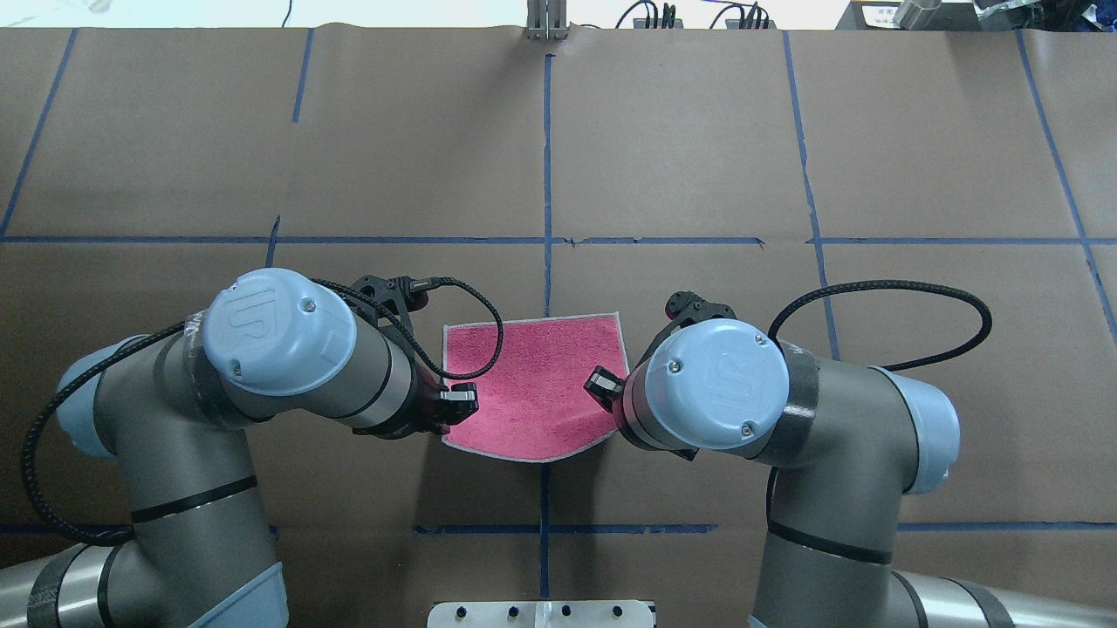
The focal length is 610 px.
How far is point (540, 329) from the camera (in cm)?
84.5
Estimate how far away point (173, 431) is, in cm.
38.2
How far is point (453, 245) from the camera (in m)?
0.90
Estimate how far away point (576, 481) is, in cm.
78.0
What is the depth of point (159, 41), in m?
1.03
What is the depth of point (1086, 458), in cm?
79.4
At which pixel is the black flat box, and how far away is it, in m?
(858, 16), 1.101 m
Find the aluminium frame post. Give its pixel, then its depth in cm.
(546, 19), 98.9 cm
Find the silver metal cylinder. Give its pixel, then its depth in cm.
(912, 15), 107.9 cm
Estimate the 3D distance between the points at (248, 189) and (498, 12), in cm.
59.8
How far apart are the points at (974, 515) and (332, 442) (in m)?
0.82
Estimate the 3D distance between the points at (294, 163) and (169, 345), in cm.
63.0
